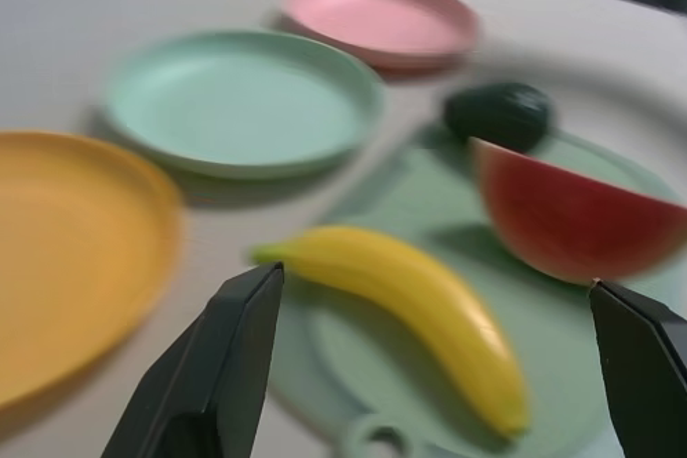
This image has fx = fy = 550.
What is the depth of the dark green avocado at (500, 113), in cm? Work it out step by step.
Physical size: about 8.0 cm
Edges: (444, 103), (551, 123)
Size in the image = sqrt((551 - 444)^2 + (123 - 103)^2) = 109 px
Depth = focal length * physical size / size in the image = 550 * 8.0 / 109 = 40.4 cm
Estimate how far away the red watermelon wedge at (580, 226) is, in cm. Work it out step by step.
Physical size: about 5.7 cm
Edges: (564, 278), (595, 181)
Size in the image = sqrt((595 - 564)^2 + (278 - 181)^2) = 102 px
Depth = focal length * physical size / size in the image = 550 * 5.7 / 102 = 30.7 cm
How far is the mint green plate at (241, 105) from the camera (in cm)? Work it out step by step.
Physical size: about 18.8 cm
Edges: (106, 105), (381, 105)
Size in the image = 381 - 106 = 275 px
Depth = focal length * physical size / size in the image = 550 * 18.8 / 275 = 37.6 cm
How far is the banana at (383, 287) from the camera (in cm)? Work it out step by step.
Physical size: about 13.2 cm
Edges: (305, 232), (526, 388)
Size in the image = sqrt((526 - 305)^2 + (388 - 232)^2) = 271 px
Depth = focal length * physical size / size in the image = 550 * 13.2 / 271 = 26.8 cm
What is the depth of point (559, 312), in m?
0.30
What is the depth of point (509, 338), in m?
0.28
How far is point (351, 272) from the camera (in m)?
0.27
